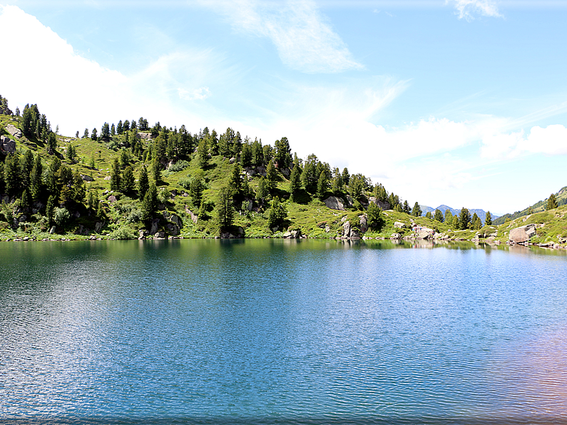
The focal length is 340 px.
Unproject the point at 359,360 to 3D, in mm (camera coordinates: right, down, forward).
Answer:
(6444, 12639, 28920)

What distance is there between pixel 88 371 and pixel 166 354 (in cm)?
600

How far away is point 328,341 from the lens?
110 feet

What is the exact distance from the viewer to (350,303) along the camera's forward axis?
158ft

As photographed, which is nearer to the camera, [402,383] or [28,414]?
[28,414]

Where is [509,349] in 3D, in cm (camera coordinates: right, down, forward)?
(2089, 1271, 3143)

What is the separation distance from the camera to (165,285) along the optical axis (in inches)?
2287

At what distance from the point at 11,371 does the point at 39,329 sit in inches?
409

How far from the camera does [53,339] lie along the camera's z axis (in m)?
33.0

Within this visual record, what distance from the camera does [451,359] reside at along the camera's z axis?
2930 centimetres

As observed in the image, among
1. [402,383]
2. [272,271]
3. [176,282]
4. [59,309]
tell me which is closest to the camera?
[402,383]

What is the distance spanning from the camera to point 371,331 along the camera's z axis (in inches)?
1414

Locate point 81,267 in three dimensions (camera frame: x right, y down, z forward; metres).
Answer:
(-44.62, 12.29, 74.65)

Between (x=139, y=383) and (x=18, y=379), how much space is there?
30.5 ft

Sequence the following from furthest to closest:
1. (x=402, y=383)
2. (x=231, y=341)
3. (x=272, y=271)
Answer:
(x=272, y=271) > (x=231, y=341) > (x=402, y=383)

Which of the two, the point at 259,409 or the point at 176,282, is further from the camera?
the point at 176,282

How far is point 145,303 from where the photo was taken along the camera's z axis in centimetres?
4653

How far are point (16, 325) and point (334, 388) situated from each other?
3482 cm

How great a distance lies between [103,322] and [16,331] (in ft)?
26.2

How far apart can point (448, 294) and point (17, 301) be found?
62855mm

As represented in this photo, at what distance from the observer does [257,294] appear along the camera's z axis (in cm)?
5256

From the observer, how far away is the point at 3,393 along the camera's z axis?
23476 millimetres

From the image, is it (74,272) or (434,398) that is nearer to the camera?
(434,398)
